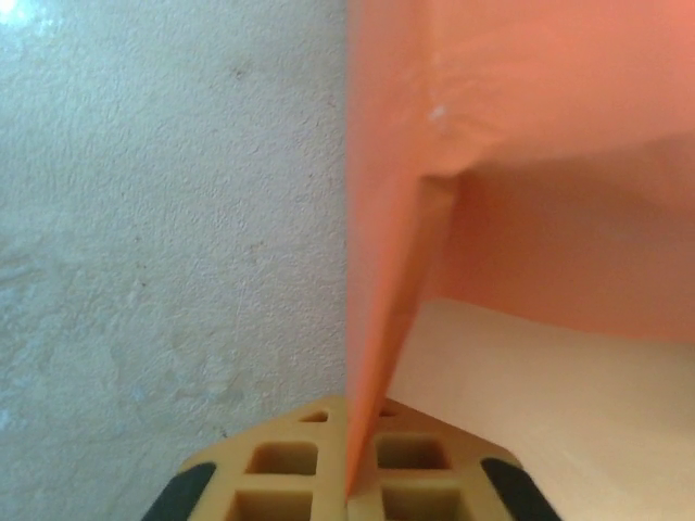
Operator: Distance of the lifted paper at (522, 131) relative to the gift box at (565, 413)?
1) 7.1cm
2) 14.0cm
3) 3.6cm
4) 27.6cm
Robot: 1
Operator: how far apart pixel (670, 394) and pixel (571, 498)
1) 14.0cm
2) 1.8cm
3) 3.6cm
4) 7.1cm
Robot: 3
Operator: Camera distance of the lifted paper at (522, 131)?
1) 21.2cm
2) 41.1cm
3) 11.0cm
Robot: 3
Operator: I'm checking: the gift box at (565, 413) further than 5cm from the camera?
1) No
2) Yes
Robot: 2
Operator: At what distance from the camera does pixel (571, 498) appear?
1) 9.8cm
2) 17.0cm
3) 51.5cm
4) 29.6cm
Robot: 1
